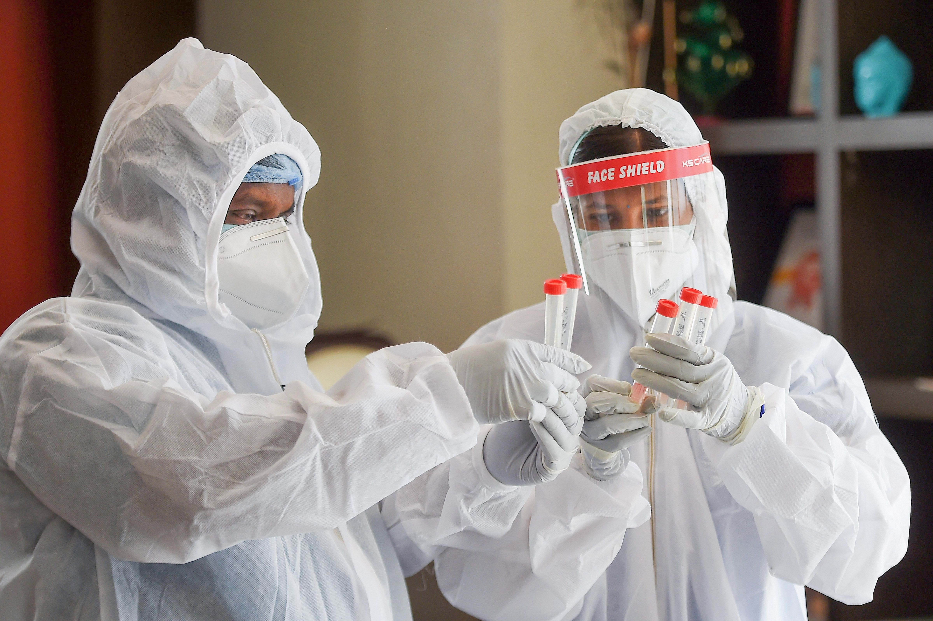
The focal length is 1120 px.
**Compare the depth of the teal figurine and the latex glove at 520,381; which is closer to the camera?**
the latex glove

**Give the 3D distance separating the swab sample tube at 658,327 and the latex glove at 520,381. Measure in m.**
0.17 m

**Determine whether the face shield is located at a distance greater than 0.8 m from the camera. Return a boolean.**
true

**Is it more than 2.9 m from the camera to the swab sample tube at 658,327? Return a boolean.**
false

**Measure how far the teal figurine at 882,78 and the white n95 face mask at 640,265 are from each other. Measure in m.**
0.91 m

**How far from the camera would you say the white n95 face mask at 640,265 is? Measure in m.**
1.21 m

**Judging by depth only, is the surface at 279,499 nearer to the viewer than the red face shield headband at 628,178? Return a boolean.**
true

